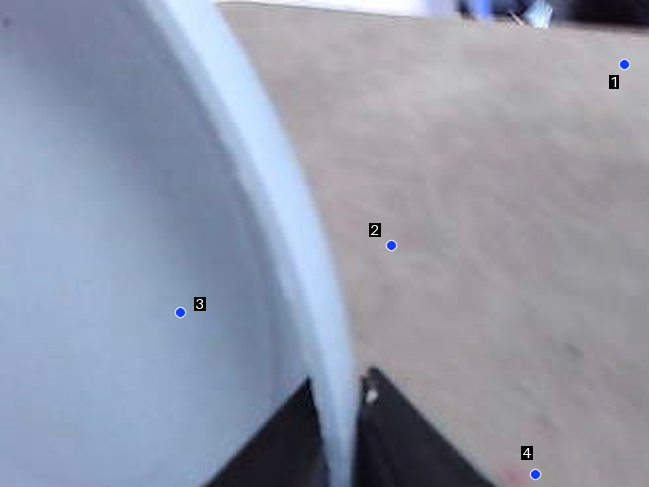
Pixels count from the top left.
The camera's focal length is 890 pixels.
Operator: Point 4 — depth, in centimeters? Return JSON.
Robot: {"result_cm": 43.2}
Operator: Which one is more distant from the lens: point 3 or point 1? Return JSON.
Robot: {"result": "point 1"}
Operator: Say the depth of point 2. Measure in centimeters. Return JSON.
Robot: {"result_cm": 59.0}
